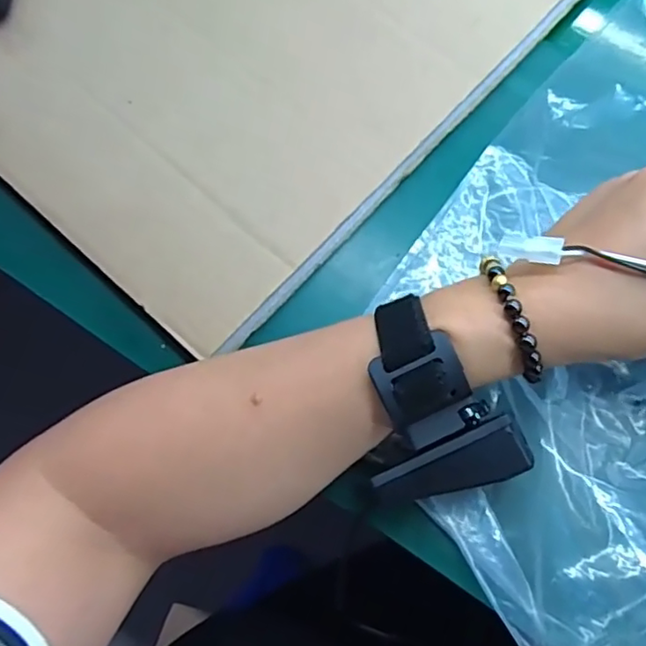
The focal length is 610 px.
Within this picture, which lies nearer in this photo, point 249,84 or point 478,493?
point 478,493

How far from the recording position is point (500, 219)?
0.326 metres

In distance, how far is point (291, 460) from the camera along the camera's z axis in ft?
0.848

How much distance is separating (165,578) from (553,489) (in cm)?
48.6

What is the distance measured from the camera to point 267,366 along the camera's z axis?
0.872 ft

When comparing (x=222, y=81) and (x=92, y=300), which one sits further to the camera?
(x=222, y=81)

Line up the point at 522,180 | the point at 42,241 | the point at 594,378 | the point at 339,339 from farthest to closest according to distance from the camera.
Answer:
the point at 42,241
the point at 522,180
the point at 594,378
the point at 339,339

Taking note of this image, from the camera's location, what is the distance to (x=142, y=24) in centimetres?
38.5

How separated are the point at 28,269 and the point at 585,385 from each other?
0.303 m

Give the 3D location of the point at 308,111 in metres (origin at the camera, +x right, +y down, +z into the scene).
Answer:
(-0.006, -0.126, 0.368)

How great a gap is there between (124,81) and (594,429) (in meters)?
0.325

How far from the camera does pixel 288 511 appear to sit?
0.288m

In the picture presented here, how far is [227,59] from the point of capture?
1.252 ft

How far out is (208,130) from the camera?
0.362 metres

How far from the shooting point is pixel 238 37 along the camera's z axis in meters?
0.383

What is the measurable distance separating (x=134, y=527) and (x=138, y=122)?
0.226 meters

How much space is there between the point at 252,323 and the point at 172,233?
0.066 metres

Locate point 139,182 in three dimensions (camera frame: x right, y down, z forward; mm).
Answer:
(-99, -77, 353)

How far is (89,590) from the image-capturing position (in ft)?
0.824

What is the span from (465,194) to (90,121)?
0.711 ft

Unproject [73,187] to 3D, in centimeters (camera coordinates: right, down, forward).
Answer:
(-13.6, -7.5, 35.9)

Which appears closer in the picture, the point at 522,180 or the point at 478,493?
the point at 478,493

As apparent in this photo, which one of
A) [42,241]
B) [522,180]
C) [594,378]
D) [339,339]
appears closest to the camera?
[339,339]
